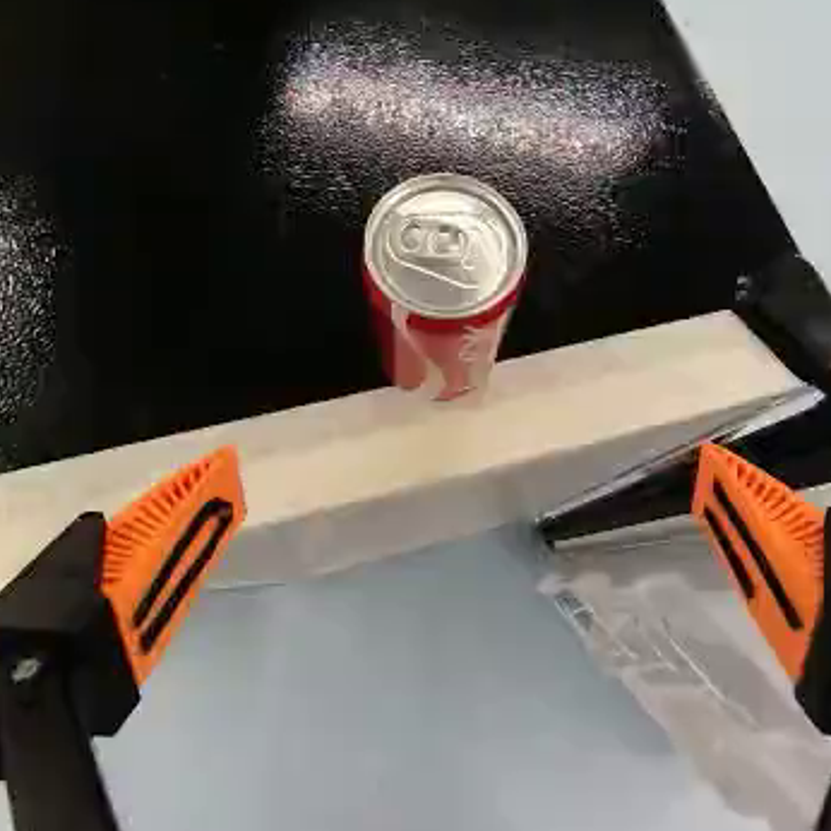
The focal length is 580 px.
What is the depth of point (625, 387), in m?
0.288
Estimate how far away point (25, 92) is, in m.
0.342
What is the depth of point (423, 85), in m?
0.358
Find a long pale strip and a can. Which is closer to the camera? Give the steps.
Long pale strip: pixel (356, 479), depth: about 26.5 cm
Can: pixel (443, 236), depth: about 19.3 cm
Depths: 19.3 < 26.5
Answer: can
